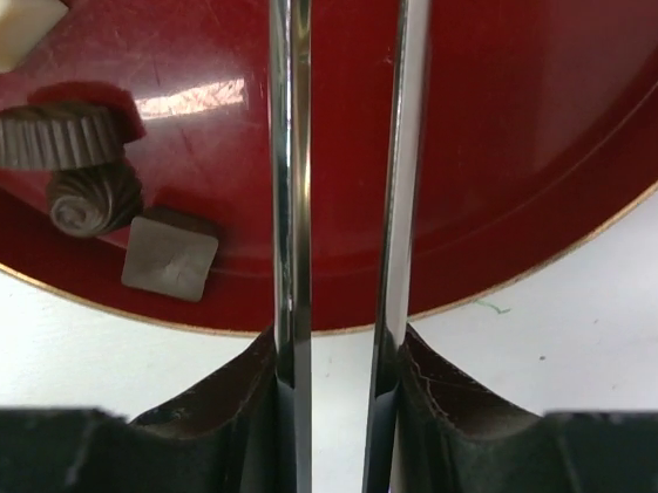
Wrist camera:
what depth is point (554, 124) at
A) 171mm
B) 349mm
A
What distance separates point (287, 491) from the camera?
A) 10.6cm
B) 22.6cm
A
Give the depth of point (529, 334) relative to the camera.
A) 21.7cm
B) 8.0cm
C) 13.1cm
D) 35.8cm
A
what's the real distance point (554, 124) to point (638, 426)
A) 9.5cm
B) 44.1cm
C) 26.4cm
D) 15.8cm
D
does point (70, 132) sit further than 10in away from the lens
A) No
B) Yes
A
